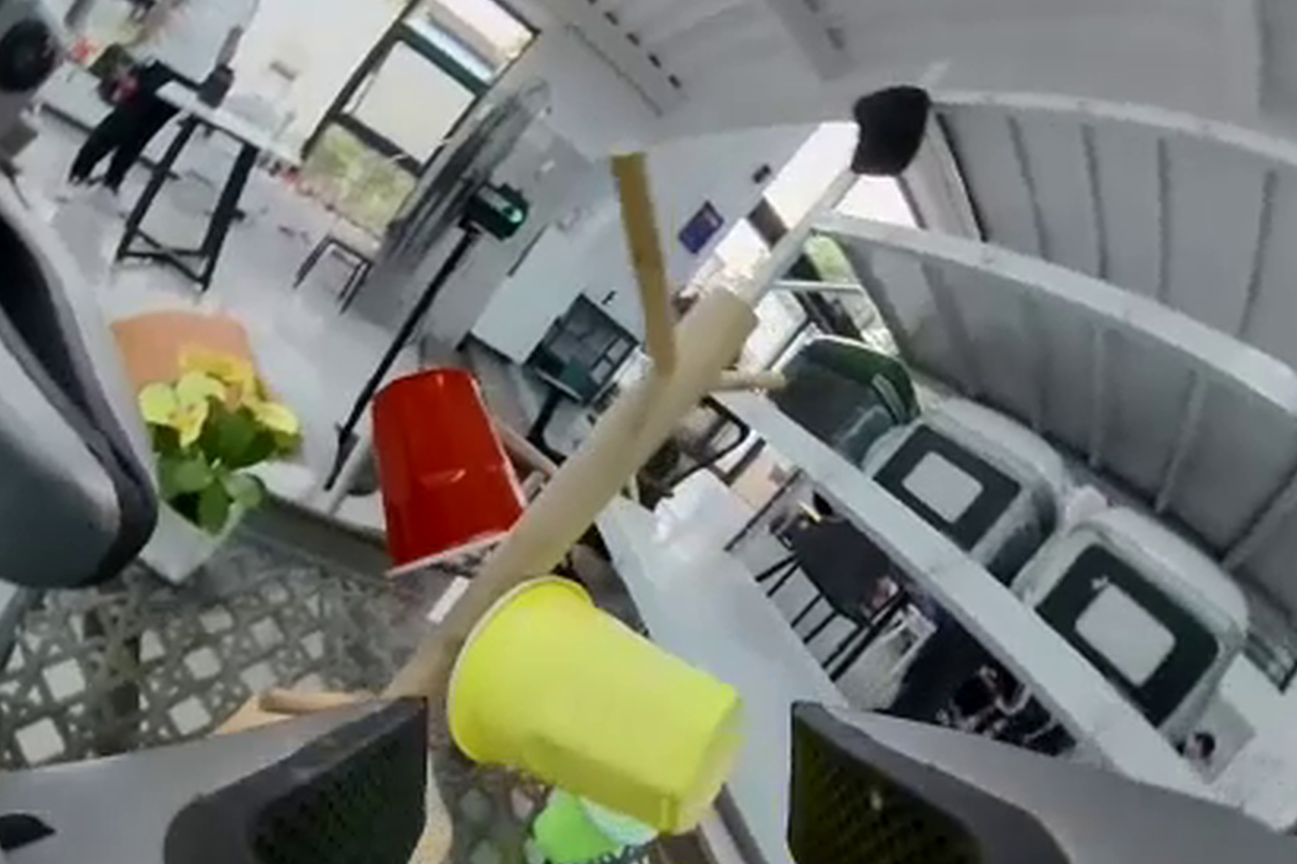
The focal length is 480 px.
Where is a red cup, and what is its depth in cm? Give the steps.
Pixel: (447, 479)
Opposite edges: (382, 481), (497, 445)
Apparent span = √((497 - 382)² + (481 - 445)²) = 121 px
Physical span ≈ 4.9 cm
Distance from the camera = focal length · physical span / apparent span = 480 · 4.9 / 121 = 19.4 cm
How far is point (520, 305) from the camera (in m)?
3.757
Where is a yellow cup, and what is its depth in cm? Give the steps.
Pixel: (558, 691)
Opposite edges: (565, 787), (627, 628)
Apparent span = √((627 - 565)² + (787 - 628)²) = 171 px
Physical span ≈ 5.1 cm
Distance from the camera = focal length · physical span / apparent span = 480 · 5.1 / 171 = 14.3 cm
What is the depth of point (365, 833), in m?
0.063
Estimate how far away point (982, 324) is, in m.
0.729
